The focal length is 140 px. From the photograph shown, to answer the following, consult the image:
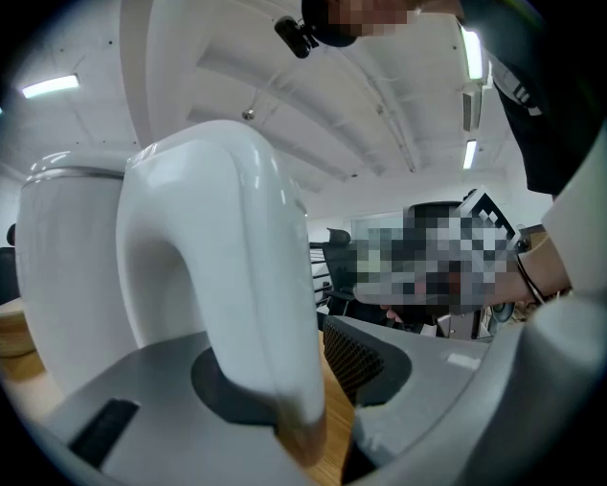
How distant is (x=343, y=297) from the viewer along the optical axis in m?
0.939

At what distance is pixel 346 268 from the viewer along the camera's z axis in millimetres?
1373

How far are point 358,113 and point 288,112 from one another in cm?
142.3

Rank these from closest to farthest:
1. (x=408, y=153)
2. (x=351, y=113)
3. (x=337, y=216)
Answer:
1. (x=351, y=113)
2. (x=408, y=153)
3. (x=337, y=216)

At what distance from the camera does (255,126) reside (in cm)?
272.1

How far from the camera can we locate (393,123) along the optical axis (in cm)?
214.0

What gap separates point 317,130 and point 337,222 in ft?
10.552

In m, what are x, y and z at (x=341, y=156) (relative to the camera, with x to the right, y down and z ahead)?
(1.121, -2.561, 3.854)

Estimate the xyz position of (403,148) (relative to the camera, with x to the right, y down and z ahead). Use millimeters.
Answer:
(2565, -2435, 2885)

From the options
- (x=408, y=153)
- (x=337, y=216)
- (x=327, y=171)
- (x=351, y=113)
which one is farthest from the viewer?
(x=337, y=216)

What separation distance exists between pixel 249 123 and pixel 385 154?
362.3cm

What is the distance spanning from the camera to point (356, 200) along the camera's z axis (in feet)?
16.157

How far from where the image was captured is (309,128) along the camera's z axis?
2.872 meters

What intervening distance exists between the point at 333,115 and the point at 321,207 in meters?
3.431

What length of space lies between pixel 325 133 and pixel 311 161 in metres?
1.103

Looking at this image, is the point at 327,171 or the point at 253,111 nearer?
the point at 253,111

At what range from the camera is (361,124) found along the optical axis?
2.500m

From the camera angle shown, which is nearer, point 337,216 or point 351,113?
point 351,113

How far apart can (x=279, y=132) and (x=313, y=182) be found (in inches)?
101.08

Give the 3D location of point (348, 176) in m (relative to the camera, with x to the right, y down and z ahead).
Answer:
(1.637, -2.435, 4.932)

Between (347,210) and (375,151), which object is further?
(347,210)

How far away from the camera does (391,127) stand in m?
2.286

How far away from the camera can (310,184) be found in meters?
5.470
